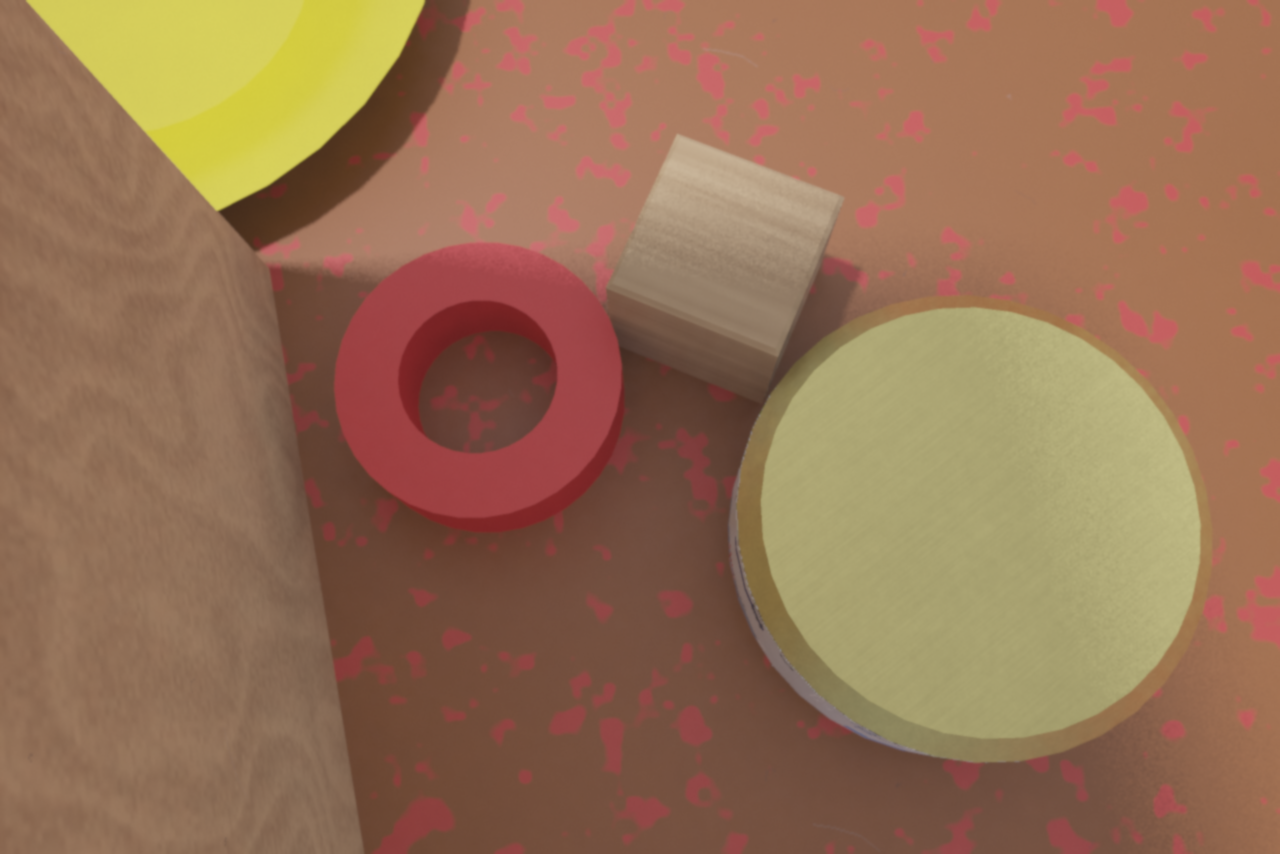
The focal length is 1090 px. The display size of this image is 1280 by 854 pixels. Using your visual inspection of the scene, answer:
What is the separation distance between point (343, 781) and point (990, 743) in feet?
0.396

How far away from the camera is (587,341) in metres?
0.218

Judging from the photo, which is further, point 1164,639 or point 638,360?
point 638,360

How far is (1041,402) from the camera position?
19.7 centimetres

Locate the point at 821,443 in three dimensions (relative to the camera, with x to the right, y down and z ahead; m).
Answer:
(0.033, 0.003, 0.196)

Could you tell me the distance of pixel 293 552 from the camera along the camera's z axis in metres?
0.213

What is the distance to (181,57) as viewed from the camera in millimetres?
253

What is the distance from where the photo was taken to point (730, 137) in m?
0.250

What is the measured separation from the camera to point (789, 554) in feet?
0.626

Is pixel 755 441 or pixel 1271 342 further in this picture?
pixel 1271 342

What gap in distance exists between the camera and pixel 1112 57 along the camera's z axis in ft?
0.829

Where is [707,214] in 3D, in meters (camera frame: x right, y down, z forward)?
(0.013, -0.041, 0.207)

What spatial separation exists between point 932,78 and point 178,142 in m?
0.172

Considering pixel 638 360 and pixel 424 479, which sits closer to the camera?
pixel 424 479

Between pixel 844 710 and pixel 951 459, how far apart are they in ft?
0.158

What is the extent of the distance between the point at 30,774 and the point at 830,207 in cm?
15.8

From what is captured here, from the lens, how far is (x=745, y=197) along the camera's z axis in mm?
208

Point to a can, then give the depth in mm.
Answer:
(970, 531), 191 mm
